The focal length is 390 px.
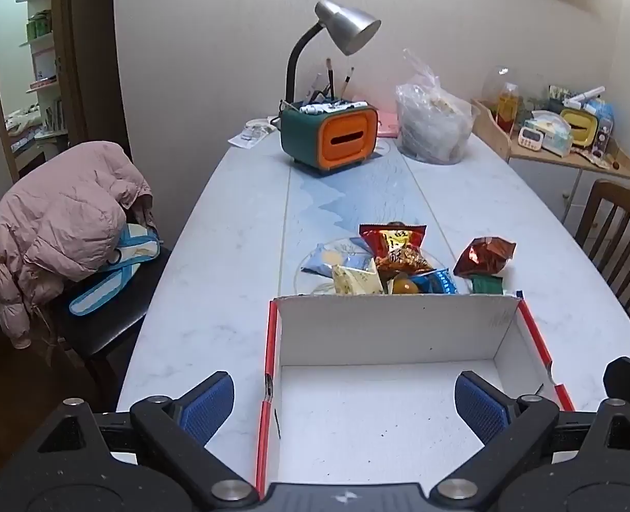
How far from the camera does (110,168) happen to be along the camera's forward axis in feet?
3.536

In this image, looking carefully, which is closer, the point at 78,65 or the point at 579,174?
the point at 579,174

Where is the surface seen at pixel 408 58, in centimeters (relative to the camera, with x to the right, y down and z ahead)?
(24.8, -55.1, 94.7)

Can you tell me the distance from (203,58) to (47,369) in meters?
1.367

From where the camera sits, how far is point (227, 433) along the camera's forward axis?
37.6 cm

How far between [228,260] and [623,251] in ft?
3.945

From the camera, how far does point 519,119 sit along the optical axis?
1066 millimetres

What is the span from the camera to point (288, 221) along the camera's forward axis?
71.6 centimetres

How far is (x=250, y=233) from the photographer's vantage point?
0.679 metres

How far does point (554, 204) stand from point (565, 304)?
720 millimetres

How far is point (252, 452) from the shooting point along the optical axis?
0.360 metres

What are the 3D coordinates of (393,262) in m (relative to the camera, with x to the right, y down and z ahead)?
(0.112, 0.009, 0.545)

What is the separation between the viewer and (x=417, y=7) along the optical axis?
105.0cm

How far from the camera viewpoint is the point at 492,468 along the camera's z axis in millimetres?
59

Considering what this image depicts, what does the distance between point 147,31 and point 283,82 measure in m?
0.531

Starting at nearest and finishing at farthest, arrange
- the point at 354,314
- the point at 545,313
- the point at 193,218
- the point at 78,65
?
the point at 354,314 < the point at 545,313 < the point at 193,218 < the point at 78,65

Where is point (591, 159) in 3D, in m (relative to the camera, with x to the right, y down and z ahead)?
(0.937, -0.355, 1.046)

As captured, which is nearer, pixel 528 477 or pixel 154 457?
pixel 528 477

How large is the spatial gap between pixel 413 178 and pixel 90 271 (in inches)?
35.14

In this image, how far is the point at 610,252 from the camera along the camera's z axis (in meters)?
1.003

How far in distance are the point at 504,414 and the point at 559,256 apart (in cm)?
69.3

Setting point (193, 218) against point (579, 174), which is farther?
point (579, 174)

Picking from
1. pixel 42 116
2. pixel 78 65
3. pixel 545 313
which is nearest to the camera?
pixel 545 313
